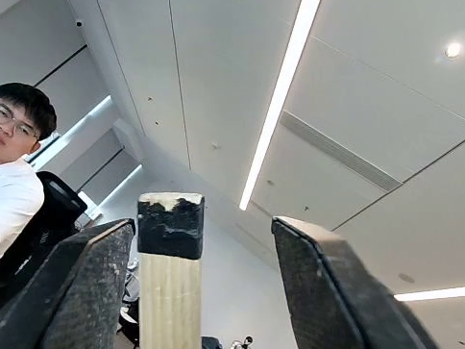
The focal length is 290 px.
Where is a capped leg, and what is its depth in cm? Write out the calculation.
Location: (170, 294)
Endpoints: (139, 305), (201, 305)
Apparent size = 201 - 139 = 62 px
Actual size ≈ 2.3 cm
Depth = focal length × actual size / apparent size = 290 × 2.3 / 62 = 10.8 cm
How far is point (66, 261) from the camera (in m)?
0.067
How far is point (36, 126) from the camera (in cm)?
93.3
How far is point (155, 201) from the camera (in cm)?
10.8
